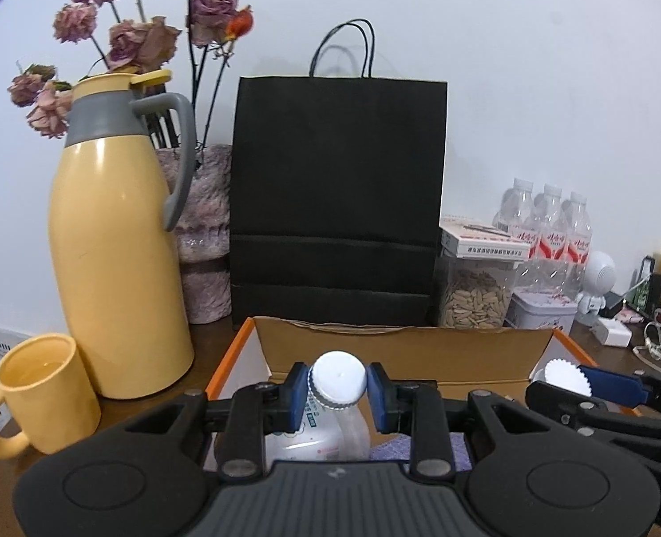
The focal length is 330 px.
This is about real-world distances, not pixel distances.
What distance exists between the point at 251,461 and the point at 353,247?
338 millimetres

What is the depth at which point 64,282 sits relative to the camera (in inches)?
8.98

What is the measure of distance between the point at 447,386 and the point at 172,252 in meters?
0.31

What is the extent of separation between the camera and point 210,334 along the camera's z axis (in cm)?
40.3

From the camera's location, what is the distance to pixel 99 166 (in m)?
0.22

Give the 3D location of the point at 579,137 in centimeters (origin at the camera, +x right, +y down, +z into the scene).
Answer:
(43.1, -24.0, 42.2)

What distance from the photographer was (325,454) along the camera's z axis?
0.636ft

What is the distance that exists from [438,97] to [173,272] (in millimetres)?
338

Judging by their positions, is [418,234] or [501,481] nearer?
[501,481]

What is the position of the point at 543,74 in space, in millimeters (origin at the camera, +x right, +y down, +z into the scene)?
(349, -334, 395)

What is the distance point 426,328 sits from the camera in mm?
296

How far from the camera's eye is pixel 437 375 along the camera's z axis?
31.4 centimetres

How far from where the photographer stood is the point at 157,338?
0.28 metres

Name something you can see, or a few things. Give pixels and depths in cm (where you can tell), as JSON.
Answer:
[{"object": "yellow jug", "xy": [115, 239], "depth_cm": 23.4}, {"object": "black paper bag", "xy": [337, 203], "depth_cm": 37.7}, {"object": "open cardboard box", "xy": [395, 350], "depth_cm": 30.6}, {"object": "small clear bottle", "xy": [324, 430]}, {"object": "yellow mug", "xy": [44, 390]}]

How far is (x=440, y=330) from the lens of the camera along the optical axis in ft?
0.97

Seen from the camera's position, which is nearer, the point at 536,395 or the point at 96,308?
the point at 536,395

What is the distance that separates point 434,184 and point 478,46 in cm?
28.3

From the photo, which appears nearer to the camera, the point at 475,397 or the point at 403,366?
the point at 475,397
